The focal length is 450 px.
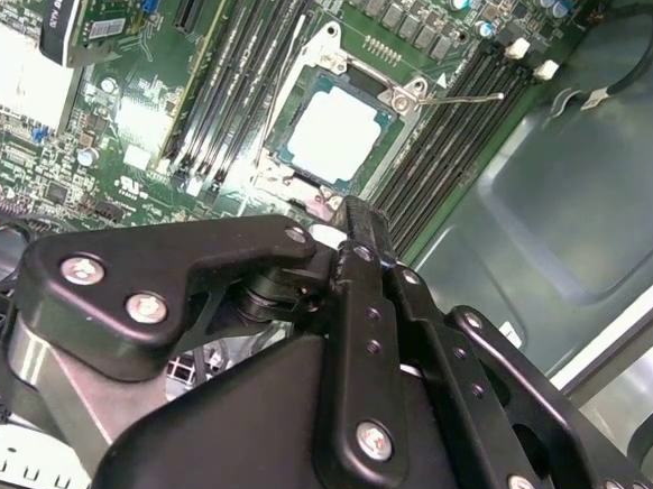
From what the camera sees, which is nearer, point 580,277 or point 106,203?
point 580,277

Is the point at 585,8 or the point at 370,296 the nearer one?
the point at 370,296

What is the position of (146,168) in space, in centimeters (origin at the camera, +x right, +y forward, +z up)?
(-10.9, 26.7, 4.6)

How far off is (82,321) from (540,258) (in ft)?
0.628

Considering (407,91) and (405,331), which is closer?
(405,331)

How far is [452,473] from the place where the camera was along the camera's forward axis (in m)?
0.072

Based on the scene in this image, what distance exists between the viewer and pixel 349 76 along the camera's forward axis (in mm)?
244

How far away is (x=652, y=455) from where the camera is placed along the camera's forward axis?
0.284m

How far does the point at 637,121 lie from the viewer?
18.6 centimetres

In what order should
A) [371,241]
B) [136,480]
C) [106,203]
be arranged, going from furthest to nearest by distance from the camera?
1. [106,203]
2. [371,241]
3. [136,480]

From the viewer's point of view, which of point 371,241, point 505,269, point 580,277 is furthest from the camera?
point 505,269

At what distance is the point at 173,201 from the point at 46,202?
7.9 centimetres

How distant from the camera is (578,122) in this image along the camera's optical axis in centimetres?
22.2

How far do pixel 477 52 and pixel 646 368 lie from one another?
0.236m

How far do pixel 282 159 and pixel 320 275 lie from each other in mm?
162

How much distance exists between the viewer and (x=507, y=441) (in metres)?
0.075

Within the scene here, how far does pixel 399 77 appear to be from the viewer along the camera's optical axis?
0.808ft

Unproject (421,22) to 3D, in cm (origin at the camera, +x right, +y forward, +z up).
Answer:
(5.0, 23.2, 11.6)

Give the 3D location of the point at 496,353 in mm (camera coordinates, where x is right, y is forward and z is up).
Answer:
(42, 109, -27)

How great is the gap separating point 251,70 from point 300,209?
0.087 meters

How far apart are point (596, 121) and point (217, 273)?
20.2 centimetres

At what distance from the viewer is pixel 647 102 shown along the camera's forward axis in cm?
18.6

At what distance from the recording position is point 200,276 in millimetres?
87
